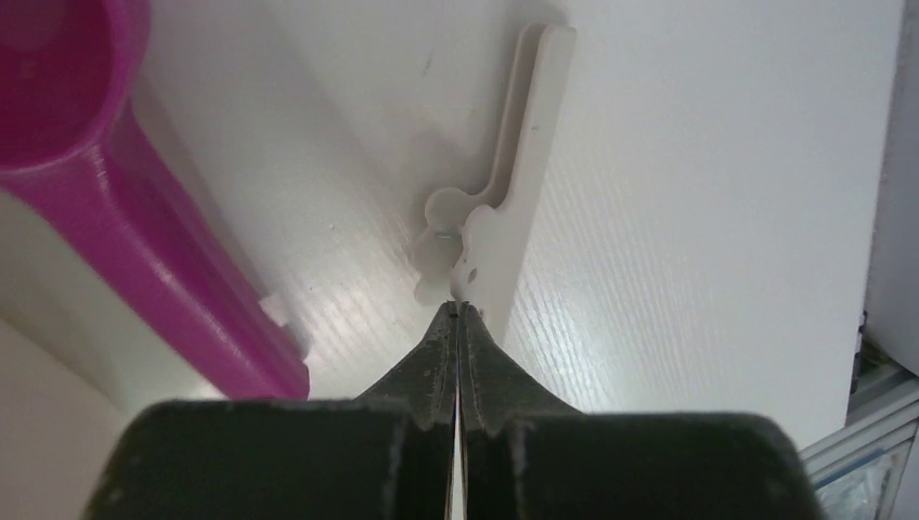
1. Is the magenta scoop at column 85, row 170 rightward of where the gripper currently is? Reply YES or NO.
NO
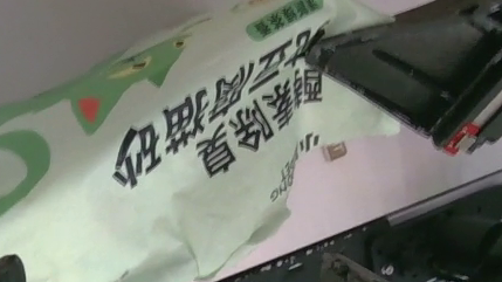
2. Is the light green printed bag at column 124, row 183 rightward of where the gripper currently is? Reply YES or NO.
NO
